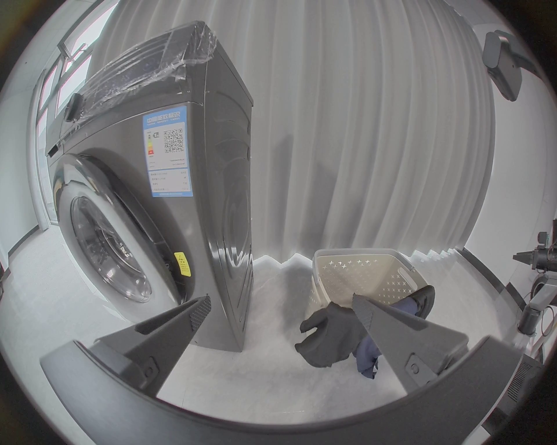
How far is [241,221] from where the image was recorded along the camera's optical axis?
425 millimetres

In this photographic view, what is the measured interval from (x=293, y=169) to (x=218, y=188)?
1.643 ft

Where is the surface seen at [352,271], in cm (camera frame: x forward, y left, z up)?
(56.1, -30.3, -20.2)

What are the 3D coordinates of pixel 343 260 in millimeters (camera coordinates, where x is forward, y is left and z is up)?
(530, -245, -143)

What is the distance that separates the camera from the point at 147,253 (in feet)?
0.541

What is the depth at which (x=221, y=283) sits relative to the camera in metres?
0.273

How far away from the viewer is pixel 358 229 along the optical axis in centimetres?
79.9

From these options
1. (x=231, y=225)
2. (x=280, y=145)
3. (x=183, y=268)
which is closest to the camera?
(x=183, y=268)

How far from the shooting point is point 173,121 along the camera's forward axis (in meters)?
0.131

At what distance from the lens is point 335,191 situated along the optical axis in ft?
2.336

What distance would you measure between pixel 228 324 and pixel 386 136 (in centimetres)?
98.9

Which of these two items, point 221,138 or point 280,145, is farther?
point 280,145

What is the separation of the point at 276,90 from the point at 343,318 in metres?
0.875

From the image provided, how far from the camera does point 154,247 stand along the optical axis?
185 mm

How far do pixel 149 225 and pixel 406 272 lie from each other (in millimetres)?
749

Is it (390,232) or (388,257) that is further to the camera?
(390,232)

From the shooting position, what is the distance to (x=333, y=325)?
28.8 cm

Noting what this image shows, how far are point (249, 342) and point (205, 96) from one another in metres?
0.734

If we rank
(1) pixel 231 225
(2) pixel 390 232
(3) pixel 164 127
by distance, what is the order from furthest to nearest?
(2) pixel 390 232, (1) pixel 231 225, (3) pixel 164 127

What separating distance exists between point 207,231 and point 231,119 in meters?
0.225

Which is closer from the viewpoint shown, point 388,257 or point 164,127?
point 164,127

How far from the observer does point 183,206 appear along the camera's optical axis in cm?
18.1

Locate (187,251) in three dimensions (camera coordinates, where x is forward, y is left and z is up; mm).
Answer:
(218, 145, -47)
